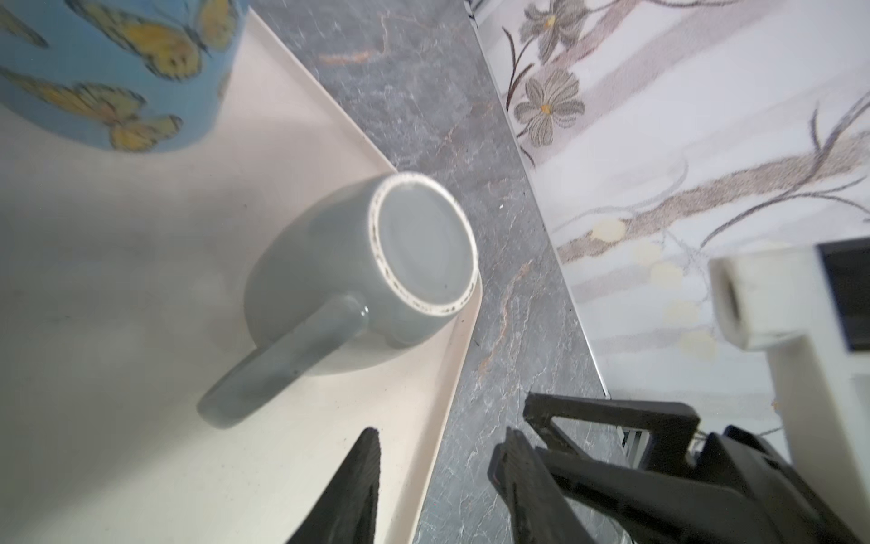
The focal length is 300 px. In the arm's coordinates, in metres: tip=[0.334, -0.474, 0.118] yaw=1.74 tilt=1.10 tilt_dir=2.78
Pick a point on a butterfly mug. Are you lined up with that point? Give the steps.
Butterfly mug: pixel (116, 72)
Spot straight below the gripper: (309, 428)
Error right in the image ≈ -0.105 m
Error up in the image ≈ 0.107 m
Image right, in the arm's axes = (cos(yaw), sin(yaw)) = (cos(1.74), sin(1.74)) = (-0.168, 0.986)
Image up, in the arm's axes = (-sin(yaw), cos(yaw)) = (-0.986, -0.168)
Move = error right · image right + error up · image up = -0.105 · (-0.168, 0.986) + 0.107 · (-0.986, -0.168) = (-0.088, -0.122) m
New position = tip + move = (0.334, -0.474) + (-0.088, -0.122) = (0.246, -0.596) m
Length of the move = √((-0.088)² + (-0.122)²) = 0.150 m
Lined up (within 0.02 m)? 0.150 ≥ 0.02, so no
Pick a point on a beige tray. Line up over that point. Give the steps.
Beige tray: pixel (134, 240)
Spot straight below the gripper: (309, 428)
Error right in the image ≈ -0.088 m
Error up in the image ≈ 0.071 m
Image right, in the arm's axes = (cos(yaw), sin(yaw)) = (cos(1.74), sin(1.74)) = (-0.168, 0.986)
Image up, in the arm's axes = (-sin(yaw), cos(yaw)) = (-0.986, -0.168)
Move = error right · image right + error up · image up = -0.088 · (-0.168, 0.986) + 0.071 · (-0.986, -0.168) = (-0.055, -0.099) m
New position = tip + move = (0.334, -0.474) + (-0.055, -0.099) = (0.279, -0.573) m
Length of the move = √((-0.055)² + (-0.099)²) = 0.113 m
Lined up before moving (within 0.02 m)? 0.113 ≥ 0.02, so no
